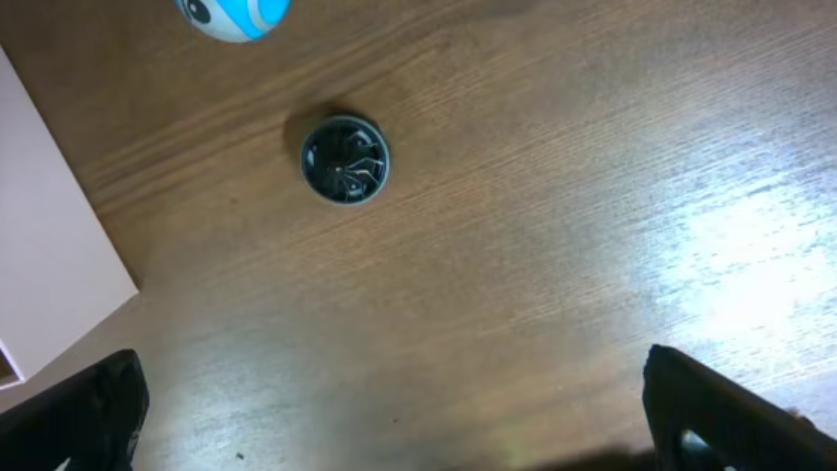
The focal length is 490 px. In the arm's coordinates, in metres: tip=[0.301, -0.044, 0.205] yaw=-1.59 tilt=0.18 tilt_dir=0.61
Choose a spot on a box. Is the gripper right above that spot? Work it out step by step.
Box: pixel (29, 281)
Spot straight below the gripper: (421, 158)
Error right in the picture ~ -0.203 m
Error up in the picture ~ -0.056 m
Picture right, in the arm's axes = (cos(yaw), sin(yaw)) = (cos(-1.59), sin(-1.59)) = (-0.019, -1.000)
Picture up, in the arm's axes = (-sin(yaw), cos(yaw)) = (1.000, -0.019)
Move = error right * picture right + error up * picture up = -0.203 * (-0.019, -1.000) + (-0.056) * (1.000, -0.019) = (-0.052, 0.204) m
New position = tip + move = (0.301, -0.044) + (-0.052, 0.204) = (0.249, 0.160) m
Distance to move = sqrt((-0.052)**2 + 0.204**2) = 0.211 m
Lined up (within 0.02 m)? 0.211 >= 0.02, so no
